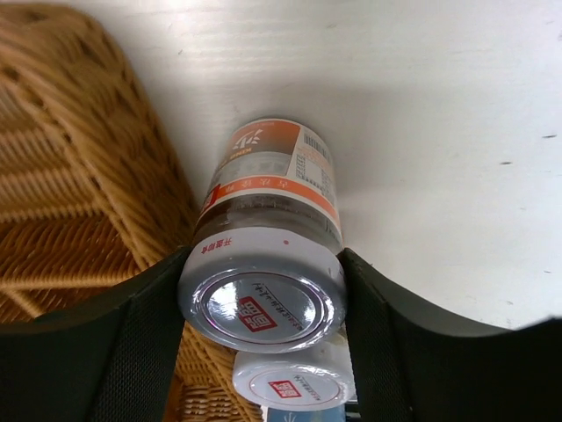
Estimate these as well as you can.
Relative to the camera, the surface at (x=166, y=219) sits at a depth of 17 cm.
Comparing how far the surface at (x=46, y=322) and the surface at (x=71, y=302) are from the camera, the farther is the surface at (x=71, y=302).
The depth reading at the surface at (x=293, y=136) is 16 cm.
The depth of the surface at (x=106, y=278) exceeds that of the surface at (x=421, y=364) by 11 cm.
